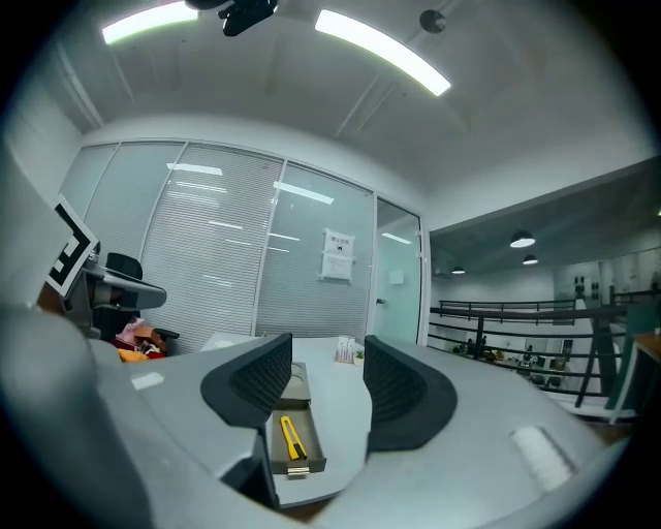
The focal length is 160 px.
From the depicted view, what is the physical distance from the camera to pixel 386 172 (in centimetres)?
186.7

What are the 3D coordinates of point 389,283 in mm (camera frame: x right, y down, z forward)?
(689, 247, 1705)

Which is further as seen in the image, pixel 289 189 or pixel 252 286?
pixel 289 189

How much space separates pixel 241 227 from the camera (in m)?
1.163

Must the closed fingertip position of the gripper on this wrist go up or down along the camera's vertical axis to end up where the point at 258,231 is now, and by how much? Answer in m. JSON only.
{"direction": "up", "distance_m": 0.301}

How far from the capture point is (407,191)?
6.437 feet

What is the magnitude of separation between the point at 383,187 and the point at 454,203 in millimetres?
1010

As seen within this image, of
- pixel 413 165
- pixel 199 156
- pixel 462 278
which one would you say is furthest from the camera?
pixel 462 278

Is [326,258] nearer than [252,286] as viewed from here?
No

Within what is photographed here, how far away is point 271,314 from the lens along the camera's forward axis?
1.180 metres

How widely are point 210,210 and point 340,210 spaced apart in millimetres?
1188

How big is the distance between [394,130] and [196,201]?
8.165ft

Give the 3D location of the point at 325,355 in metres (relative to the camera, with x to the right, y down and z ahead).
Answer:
(-0.020, 0.529, 0.802)

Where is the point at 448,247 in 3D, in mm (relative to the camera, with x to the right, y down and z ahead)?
(3647, -444, 4091)

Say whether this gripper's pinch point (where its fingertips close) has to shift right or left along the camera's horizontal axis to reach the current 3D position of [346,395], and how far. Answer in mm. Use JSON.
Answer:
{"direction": "right", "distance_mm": 69}

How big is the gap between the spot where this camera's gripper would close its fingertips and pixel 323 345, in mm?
997

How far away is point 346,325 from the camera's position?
1399 millimetres

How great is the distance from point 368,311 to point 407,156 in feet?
7.926

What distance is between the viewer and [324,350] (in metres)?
0.877

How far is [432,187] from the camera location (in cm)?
202.8

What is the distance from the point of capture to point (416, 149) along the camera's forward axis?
6.434 ft

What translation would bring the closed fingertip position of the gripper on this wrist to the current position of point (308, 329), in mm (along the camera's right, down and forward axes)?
(-174, 522, 1164)

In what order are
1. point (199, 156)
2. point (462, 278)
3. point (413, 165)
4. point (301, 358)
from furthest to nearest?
point (462, 278) → point (413, 165) → point (199, 156) → point (301, 358)

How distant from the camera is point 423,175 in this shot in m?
2.165

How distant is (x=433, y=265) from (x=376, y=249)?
342.5 cm

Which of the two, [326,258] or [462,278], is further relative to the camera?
[462,278]

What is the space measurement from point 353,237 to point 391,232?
59.3 cm
